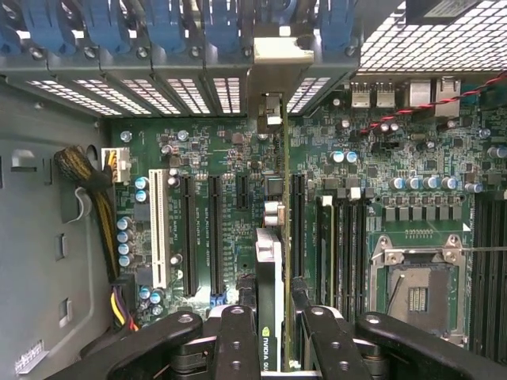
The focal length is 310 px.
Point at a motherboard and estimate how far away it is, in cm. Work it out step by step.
Position in the image: (384, 197)
Edges: (118, 221), (476, 221)
Span in the image = 476 − 118 = 358 px
True span ≈ 27.3 cm
Distance from the camera = focal length × true span ÷ span in the image = 310 × 27.3 ÷ 358 = 23.6 cm
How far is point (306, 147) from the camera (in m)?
0.234
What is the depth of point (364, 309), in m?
0.242
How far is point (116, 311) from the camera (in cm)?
20.2
